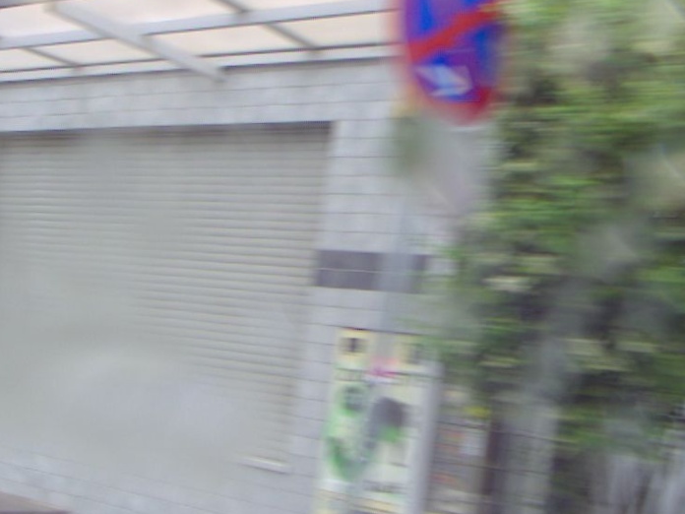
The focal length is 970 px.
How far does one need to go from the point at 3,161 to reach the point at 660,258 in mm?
5838

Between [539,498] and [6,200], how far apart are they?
192 inches

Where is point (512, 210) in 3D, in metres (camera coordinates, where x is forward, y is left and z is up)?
(3.29, -0.57, 0.14)

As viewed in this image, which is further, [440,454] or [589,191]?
[440,454]

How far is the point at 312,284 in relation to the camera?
5.89 metres

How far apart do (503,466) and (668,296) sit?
2.15 metres

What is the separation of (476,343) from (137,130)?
13.5 feet

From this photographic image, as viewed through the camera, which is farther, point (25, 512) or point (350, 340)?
point (25, 512)

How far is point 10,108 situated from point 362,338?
3.74 meters

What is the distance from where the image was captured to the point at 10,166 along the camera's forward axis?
7.51 metres

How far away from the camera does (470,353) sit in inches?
128

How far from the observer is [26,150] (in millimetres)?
7410

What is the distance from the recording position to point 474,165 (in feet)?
12.1

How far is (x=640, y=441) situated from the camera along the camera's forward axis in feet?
9.48

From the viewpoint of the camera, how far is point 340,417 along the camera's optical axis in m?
5.08

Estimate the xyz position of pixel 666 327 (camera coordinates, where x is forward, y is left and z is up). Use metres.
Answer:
(2.92, -0.98, -0.21)

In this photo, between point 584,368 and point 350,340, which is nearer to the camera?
point 584,368

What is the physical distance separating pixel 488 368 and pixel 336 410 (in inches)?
77.8

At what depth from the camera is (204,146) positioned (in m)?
6.48

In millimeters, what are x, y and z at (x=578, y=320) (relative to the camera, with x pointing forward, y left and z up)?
(3049, -744, -193)

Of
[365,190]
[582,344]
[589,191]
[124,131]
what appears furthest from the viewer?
[124,131]

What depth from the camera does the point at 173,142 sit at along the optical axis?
664 centimetres

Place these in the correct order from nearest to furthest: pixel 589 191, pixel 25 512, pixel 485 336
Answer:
1. pixel 589 191
2. pixel 485 336
3. pixel 25 512
